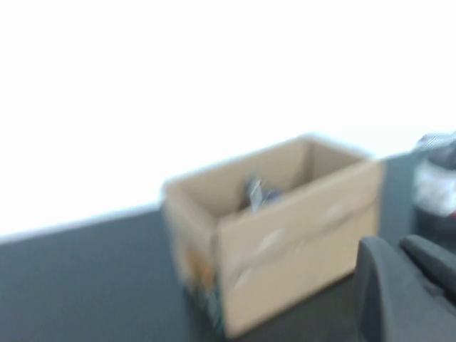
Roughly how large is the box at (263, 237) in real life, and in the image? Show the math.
True span ~ 22.3 cm
Opposite edges: (176, 267), (377, 200)
Span in the image = sqrt((377 - 176)**2 + (267 - 200)**2) = 212 px
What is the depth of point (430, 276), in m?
0.089
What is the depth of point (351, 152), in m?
0.456
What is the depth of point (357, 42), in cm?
60.6
